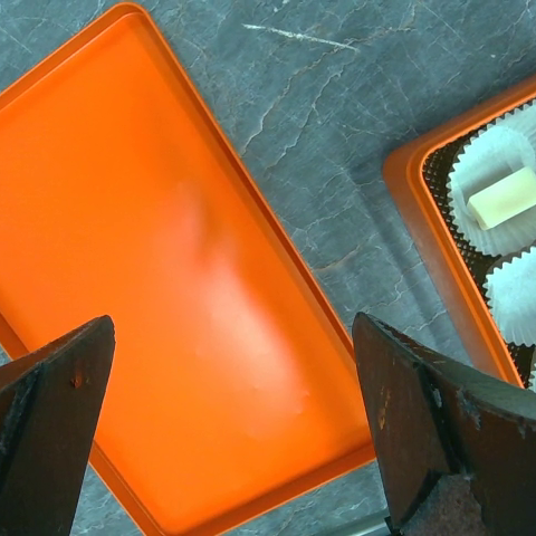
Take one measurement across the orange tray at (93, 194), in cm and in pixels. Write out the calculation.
Real span ≈ 33.2 cm
Opposite edges: (7, 89), (307, 490)
Span in the image = sqrt((307 - 7)^2 + (490 - 89)^2) = 501 px
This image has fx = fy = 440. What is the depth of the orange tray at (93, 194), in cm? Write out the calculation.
Distance from the camera = focal length * real span / span in the image = 440 * 33.2 / 501 = 29.2 cm
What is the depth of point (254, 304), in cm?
28.7
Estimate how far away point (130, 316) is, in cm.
29.5
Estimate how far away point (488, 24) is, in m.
0.24
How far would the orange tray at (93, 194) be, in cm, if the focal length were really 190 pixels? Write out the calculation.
Distance from the camera = focal length * real span / span in the image = 190 * 33.2 / 501 = 12.6 cm
